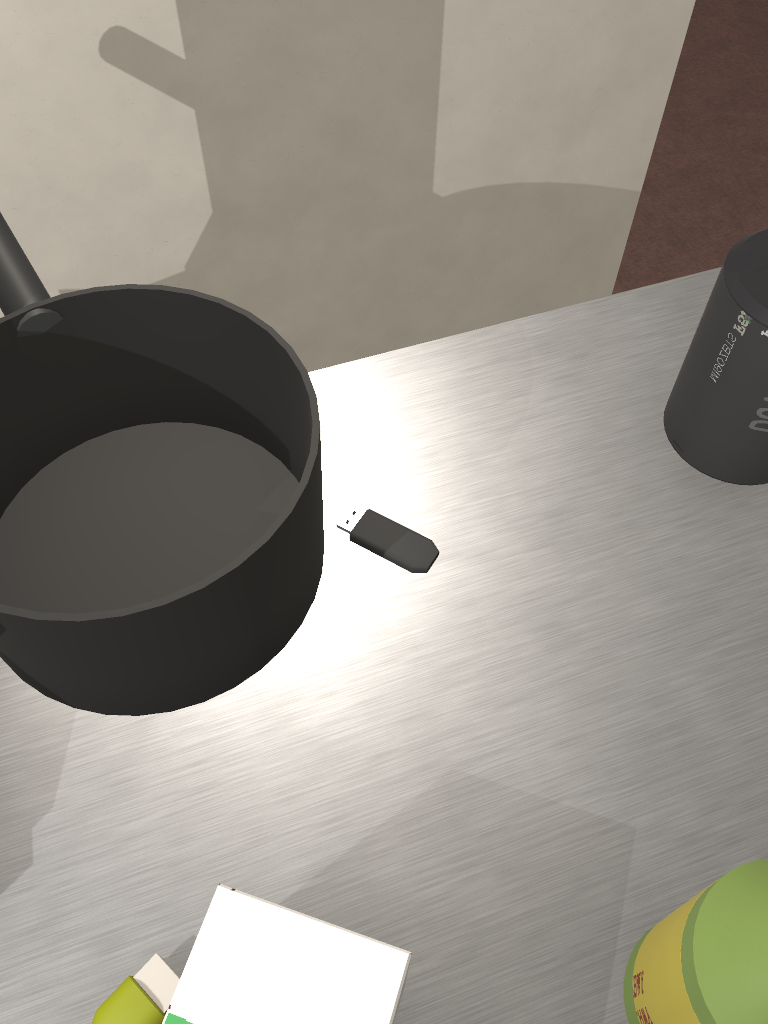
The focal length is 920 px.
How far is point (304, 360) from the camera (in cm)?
100.6
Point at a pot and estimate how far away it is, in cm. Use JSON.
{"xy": [149, 492], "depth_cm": 46.2}
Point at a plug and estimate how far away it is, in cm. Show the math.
Location: (389, 539)
Endpoints: (342, 516), (433, 562)
Apparent size = √((433 − 342)² + (562 − 516)²) = 102 px
Actual size ≈ 5.1 cm
Depth = focal length × actual size ÷ apparent size = 920 × 5.1 ÷ 102 = 46.0 cm
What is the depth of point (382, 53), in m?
0.749
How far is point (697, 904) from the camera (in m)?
0.282
